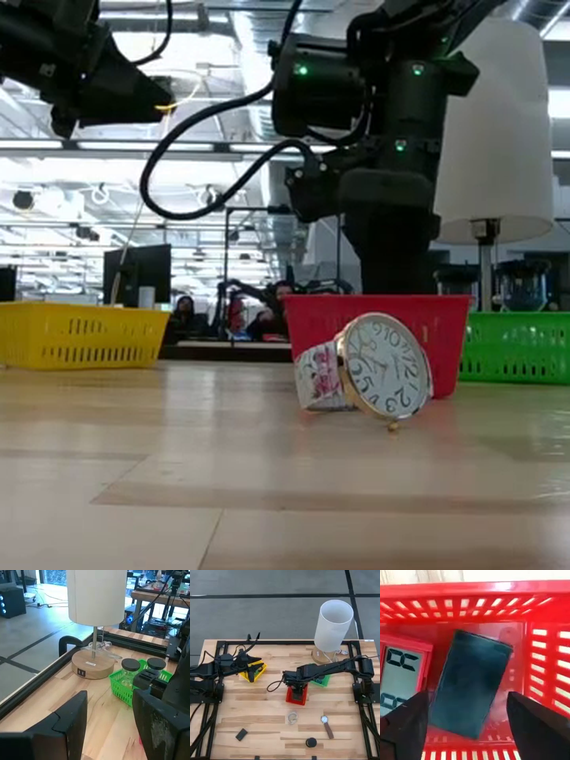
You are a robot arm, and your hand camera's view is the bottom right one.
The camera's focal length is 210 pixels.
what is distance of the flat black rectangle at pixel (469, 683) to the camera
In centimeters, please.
Around 12.5 centimeters.
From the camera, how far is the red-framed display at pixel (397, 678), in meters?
Close to 0.130 meters.
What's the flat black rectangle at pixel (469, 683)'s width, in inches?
1.3 inches or so.
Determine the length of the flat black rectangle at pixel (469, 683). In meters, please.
I'd put the flat black rectangle at pixel (469, 683) at 0.062 meters.
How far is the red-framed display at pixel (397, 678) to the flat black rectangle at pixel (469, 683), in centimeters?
Just about 4.4 centimeters.
